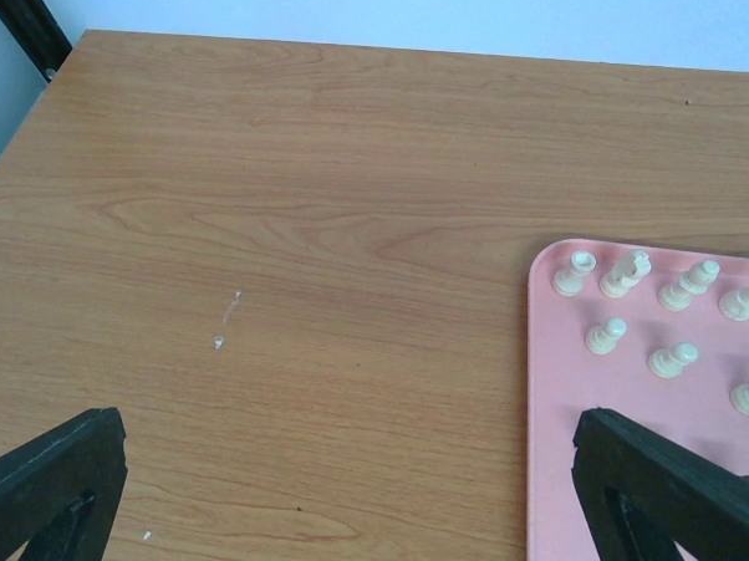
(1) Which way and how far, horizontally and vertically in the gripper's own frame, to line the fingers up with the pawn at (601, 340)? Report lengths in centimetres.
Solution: 14.2 cm right and 8.1 cm down.
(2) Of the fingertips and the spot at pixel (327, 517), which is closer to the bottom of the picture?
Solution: The spot at pixel (327, 517).
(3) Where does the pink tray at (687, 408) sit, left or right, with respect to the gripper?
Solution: Right.
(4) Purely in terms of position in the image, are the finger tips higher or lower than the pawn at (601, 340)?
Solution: Lower.
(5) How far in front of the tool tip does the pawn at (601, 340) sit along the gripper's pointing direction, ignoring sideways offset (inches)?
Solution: About 6.2 in.
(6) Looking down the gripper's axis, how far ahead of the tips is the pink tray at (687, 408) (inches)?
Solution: About 5.3 in.
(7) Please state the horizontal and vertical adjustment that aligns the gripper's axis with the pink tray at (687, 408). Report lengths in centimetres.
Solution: 18.4 cm right and 11.0 cm down.
